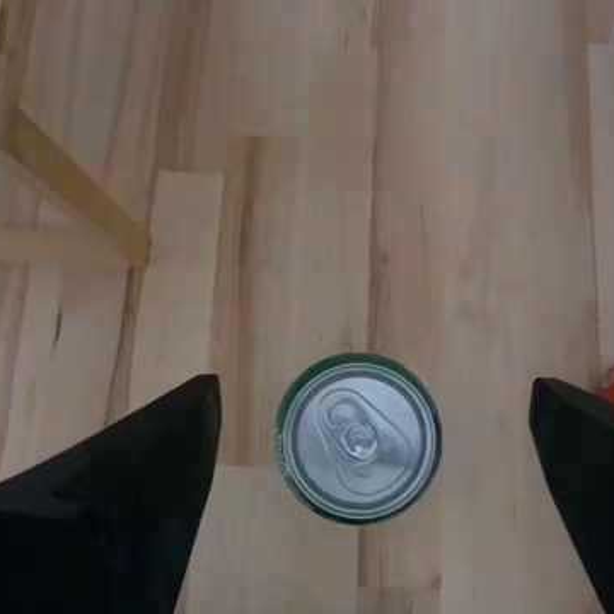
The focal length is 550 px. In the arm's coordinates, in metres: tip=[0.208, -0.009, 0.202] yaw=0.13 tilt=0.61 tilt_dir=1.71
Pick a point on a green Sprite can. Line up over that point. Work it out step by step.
Green Sprite can: pixel (357, 434)
Where the gripper would land: (371, 431)
Offset right in the image ~ -0.005 m
Offset up in the image ~ 0.000 m
Image right, in the arm's axes = (cos(yaw), sin(yaw)) = (cos(0.13), sin(0.13)) = (0.992, 0.130)
Image up, in the arm's axes = (-sin(yaw), cos(yaw)) = (-0.130, 0.992)
Move = offset right * image right + offset up * image up = -0.005 * (0.992, 0.130) + 0.000 * (-0.130, 0.992) = (-0.005, -0.001) m
Target = tip + move = (0.208, -0.009) + (-0.005, -0.001) = (0.203, -0.010) m
Length of the move = sqrt((-0.005)**2 + (-0.001)**2) = 0.005 m
Lined up before moving (within 0.02 m)? 0.005 < 0.02, so yes
